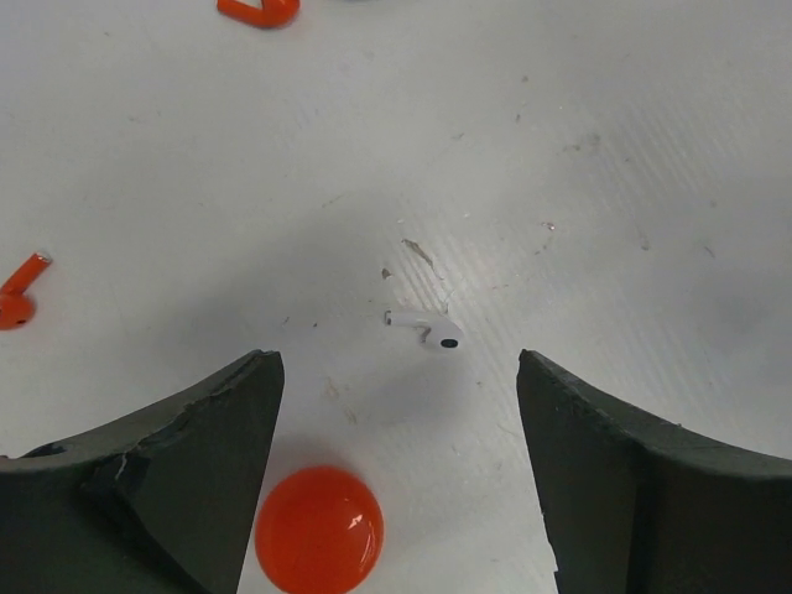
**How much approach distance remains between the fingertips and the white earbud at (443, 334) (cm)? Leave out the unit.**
3.6

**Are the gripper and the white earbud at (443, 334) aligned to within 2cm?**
No.

